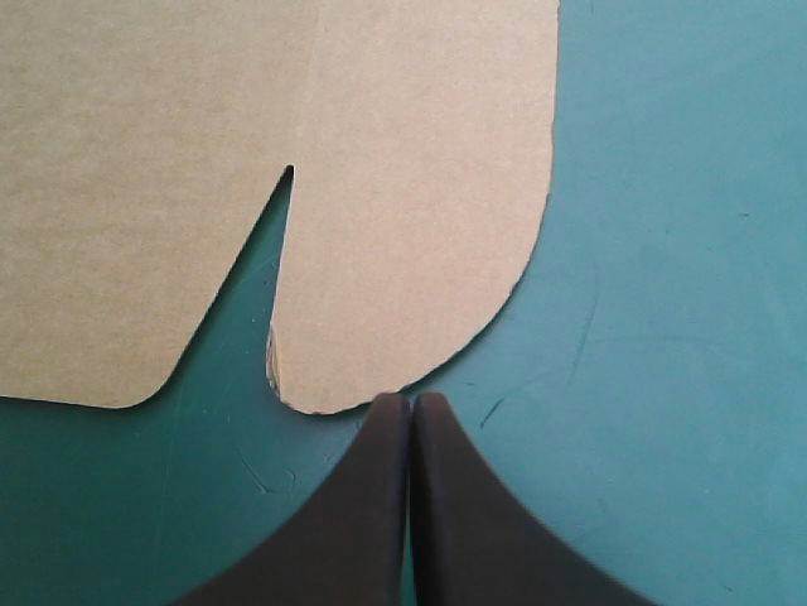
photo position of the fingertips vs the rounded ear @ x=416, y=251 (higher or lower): lower
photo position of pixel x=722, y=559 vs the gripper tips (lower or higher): lower
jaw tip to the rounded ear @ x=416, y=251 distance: 10.7 cm
